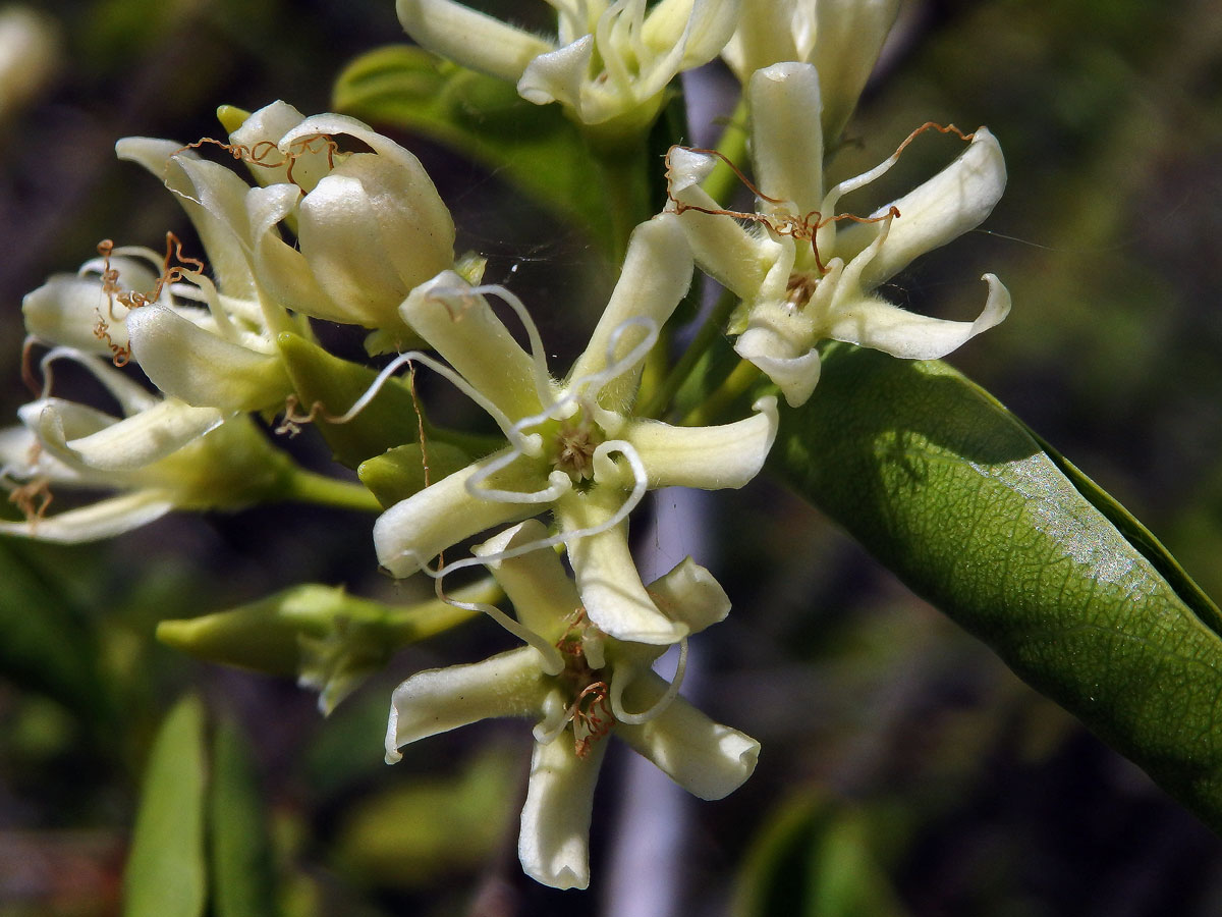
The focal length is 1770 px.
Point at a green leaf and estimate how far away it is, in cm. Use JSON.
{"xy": [479, 126], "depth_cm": 11.2}
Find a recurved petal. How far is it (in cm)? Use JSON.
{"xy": [121, 435], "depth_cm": 9.3}
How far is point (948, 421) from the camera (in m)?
0.086
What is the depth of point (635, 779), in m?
0.124
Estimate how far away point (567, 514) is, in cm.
8.7
